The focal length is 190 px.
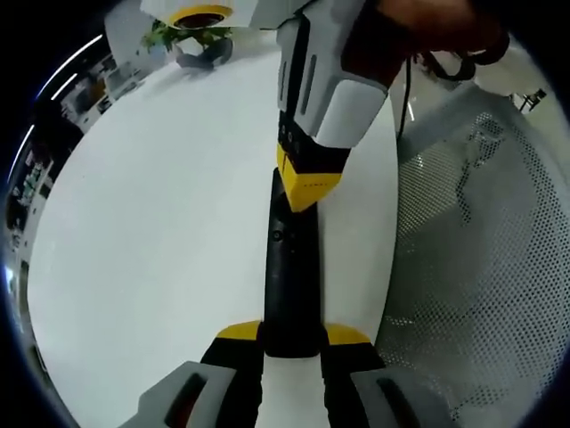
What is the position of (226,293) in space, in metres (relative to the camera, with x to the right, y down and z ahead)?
(-0.051, 0.050, 0.130)

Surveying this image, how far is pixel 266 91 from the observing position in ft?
0.817

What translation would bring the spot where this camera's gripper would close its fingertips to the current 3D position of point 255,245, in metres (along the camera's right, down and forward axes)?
(-0.028, -0.036, 0.020)

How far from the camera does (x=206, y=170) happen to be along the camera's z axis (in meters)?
0.178

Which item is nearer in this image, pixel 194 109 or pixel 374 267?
pixel 374 267

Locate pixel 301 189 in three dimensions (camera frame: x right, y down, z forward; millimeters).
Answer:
(4, -20, 98)

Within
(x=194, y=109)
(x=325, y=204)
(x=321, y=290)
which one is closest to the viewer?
(x=321, y=290)

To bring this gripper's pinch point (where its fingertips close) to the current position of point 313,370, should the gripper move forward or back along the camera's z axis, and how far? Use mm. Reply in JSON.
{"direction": "back", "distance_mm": 19}

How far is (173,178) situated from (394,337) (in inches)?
10.36

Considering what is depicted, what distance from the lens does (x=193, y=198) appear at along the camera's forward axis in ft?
0.540

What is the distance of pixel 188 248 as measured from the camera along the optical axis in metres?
0.144

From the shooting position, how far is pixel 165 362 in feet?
0.336

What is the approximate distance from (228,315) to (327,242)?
0.308 ft

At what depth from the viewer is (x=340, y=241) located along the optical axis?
145 millimetres

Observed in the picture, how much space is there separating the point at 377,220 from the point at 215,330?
15.9cm

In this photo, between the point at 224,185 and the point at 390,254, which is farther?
the point at 224,185

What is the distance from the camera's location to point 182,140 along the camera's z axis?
0.205m

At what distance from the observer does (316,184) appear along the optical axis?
9.7 centimetres

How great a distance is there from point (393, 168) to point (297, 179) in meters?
0.142

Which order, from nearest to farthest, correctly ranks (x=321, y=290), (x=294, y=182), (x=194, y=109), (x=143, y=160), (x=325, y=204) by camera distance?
(x=294, y=182) < (x=321, y=290) < (x=325, y=204) < (x=143, y=160) < (x=194, y=109)

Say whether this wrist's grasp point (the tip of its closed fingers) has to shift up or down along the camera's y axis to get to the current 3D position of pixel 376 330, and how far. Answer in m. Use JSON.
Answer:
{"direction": "down", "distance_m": 0.026}

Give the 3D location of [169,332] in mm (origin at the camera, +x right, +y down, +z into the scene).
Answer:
(-104, 88, 115)

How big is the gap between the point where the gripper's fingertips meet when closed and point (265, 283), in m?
0.021

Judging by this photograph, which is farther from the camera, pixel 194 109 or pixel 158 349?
pixel 194 109

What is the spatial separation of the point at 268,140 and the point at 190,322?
0.195 metres

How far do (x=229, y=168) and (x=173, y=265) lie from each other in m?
0.109

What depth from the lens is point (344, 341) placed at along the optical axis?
0.259ft
